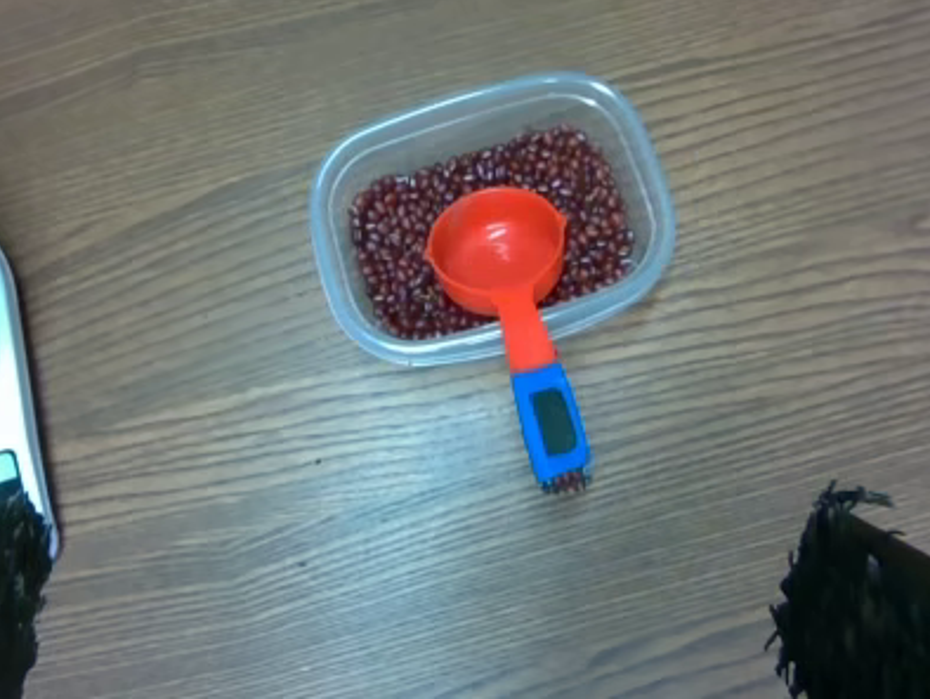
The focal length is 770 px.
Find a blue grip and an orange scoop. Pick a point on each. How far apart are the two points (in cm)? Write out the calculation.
Blue grip: pixel (558, 447), depth ≈ 29.2 cm
Orange scoop: pixel (494, 251), depth ≈ 38.1 cm
Difference in the image plane ≈ 7.8 cm
Depth difference = 38.1 - 29.2 = 8.9 cm
Distance = sqrt(difference in the image plane^2 + depth difference^2) = sqrt(7.8^2 + 8.9^2) = 11.8 cm
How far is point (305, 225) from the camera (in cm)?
43.2
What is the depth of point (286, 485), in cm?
39.8
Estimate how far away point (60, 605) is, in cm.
39.4
